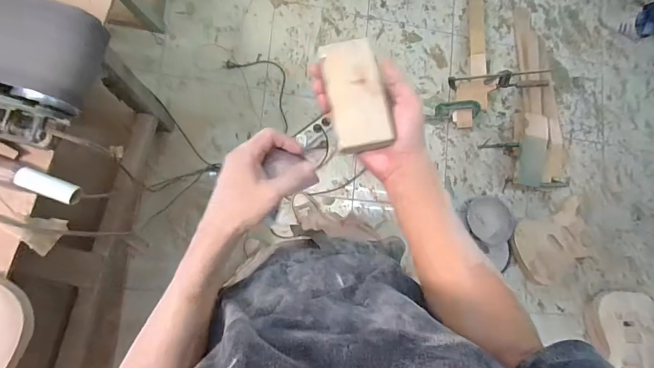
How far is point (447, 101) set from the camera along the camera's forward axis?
143.5cm

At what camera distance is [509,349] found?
1.099 ft

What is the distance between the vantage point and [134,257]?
1218 millimetres

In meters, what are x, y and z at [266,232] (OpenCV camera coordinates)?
(-0.231, 0.184, 1.332)

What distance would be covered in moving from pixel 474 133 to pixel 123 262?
147.1cm

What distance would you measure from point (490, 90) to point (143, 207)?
1.36m

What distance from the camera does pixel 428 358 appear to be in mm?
225

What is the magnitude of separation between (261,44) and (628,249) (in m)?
1.81

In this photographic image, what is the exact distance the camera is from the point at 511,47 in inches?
61.42

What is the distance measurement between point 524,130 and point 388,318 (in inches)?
57.70

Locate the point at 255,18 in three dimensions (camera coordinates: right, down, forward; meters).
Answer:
(-0.290, -0.667, 1.413)

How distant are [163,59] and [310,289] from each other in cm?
126.1

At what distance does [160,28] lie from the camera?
131.0 centimetres

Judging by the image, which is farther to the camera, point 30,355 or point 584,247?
point 584,247

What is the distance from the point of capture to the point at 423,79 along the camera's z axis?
1.50m

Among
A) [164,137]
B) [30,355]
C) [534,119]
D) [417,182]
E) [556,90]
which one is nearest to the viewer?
[417,182]

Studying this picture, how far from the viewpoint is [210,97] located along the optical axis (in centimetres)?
136.0

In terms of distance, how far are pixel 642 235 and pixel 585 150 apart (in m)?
0.47

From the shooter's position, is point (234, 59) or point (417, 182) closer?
point (417, 182)

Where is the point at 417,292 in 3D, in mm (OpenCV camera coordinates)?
(107, 128, 415)

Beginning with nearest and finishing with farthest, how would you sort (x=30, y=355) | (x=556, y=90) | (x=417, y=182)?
1. (x=417, y=182)
2. (x=30, y=355)
3. (x=556, y=90)

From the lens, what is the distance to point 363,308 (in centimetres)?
33.1

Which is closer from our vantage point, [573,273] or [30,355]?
[30,355]
